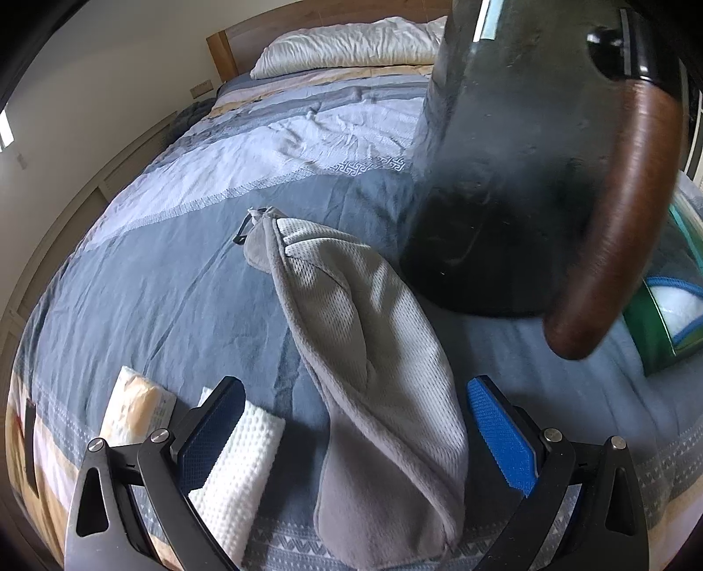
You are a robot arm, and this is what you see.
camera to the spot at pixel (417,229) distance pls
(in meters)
The distance between the lens and the spot at pixel (417,229) is 0.133 meters.
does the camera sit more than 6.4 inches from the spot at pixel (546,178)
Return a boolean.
False
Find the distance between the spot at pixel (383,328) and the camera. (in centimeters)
The estimated depth of the spot at pixel (383,328) from the camera is 12.5 centimeters.
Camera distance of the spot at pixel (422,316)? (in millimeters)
Looking through the camera, the spot at pixel (422,316) is about 127 millimeters away.
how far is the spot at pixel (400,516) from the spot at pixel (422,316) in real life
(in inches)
Going straight from the spot at pixel (422,316) to the spot at pixel (400,516) covers 3.6 inches.
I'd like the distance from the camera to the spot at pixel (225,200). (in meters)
The distance between the lens and the spot at pixel (225,200) is 0.271 meters.
